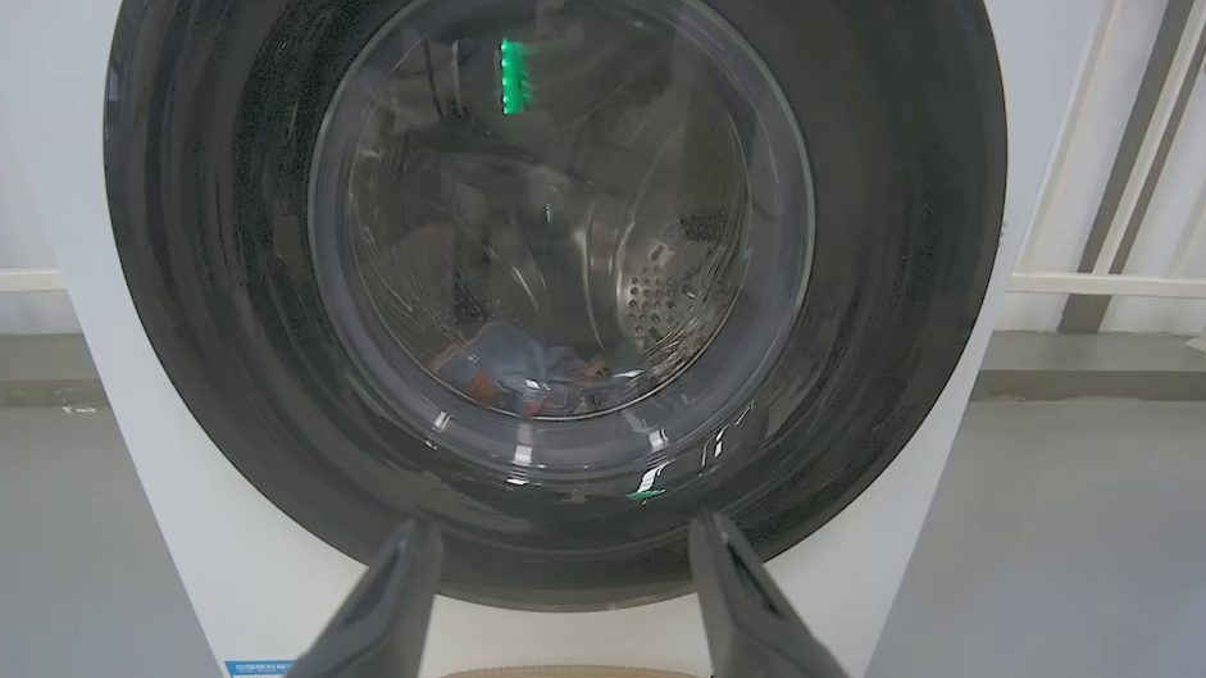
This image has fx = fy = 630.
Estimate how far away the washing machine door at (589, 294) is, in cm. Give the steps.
Actual span ≈ 45.1 cm
Edges: (132, 294), (983, 294)
Span in pixels = 983 - 132 = 851 px
Distance = focal length · actual span / span in pixels = 630 · 45.1 / 851 = 33.4 cm
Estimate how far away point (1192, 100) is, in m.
1.130
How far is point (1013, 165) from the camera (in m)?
0.349
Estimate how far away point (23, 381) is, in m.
1.026
